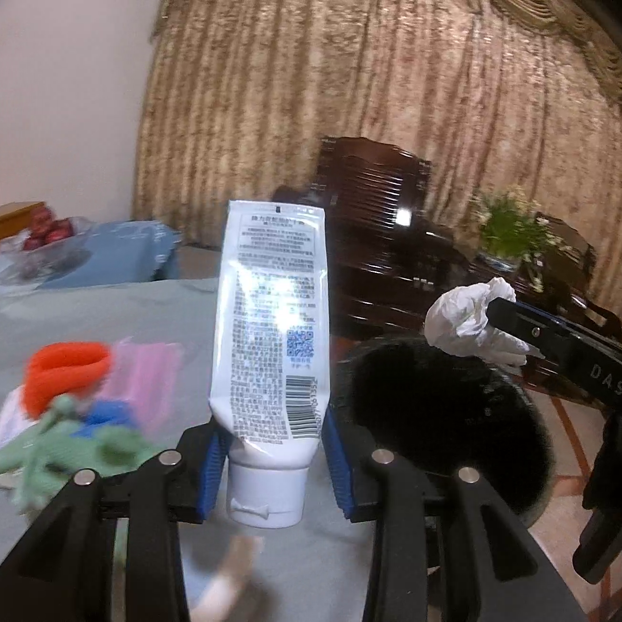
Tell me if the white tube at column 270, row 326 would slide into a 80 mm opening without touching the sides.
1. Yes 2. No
1
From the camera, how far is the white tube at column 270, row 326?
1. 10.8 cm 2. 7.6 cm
1
